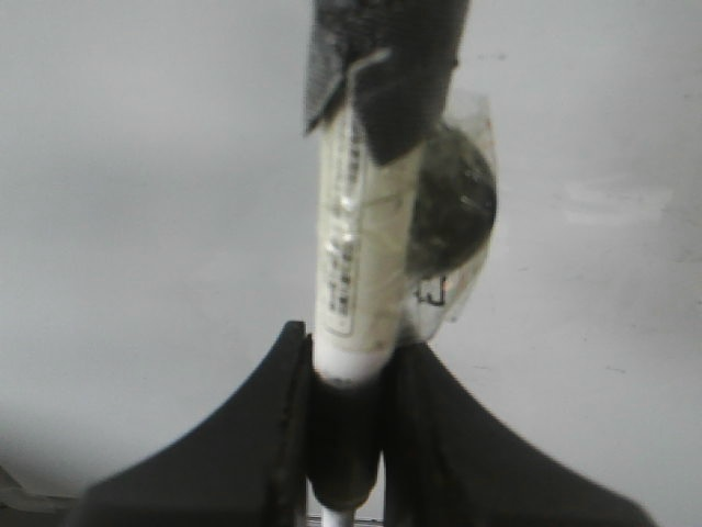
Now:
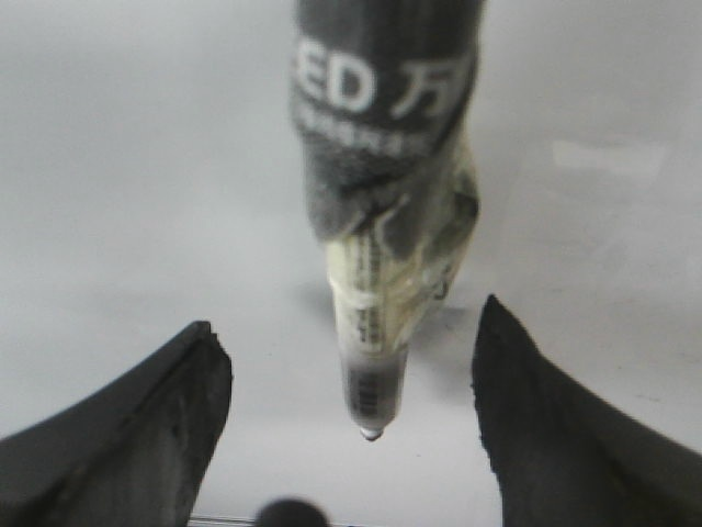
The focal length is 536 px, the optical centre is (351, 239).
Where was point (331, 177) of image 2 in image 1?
moved
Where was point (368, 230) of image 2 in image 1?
moved
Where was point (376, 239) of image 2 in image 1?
moved
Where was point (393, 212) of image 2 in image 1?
moved
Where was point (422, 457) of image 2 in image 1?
hidden
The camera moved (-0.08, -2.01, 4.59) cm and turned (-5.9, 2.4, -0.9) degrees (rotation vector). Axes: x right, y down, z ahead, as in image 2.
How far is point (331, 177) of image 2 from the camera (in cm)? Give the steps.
Same point in image 1: it moved, so can't triangulate
Depth ~ 7.3 cm
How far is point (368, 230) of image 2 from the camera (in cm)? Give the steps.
Same point in image 1: it moved, so can't triangulate
Depth ~ 7.6 cm
